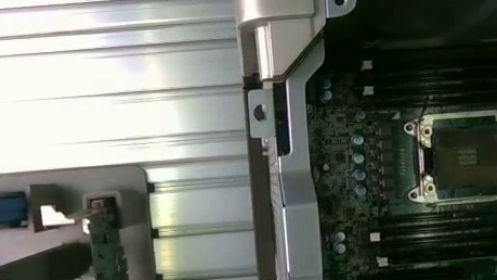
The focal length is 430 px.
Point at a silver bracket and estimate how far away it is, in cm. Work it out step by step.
Location: (260, 100)
Edge pixels: (261, 89), (261, 138)
Apparent size = 138 - 89 = 49 px
True size ≈ 2.5 cm
Distance = focal length · true size / apparent size = 430 · 2.5 / 49 = 21.9 cm
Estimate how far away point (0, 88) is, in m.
0.366
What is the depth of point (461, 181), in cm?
35.2
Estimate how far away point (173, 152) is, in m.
0.368
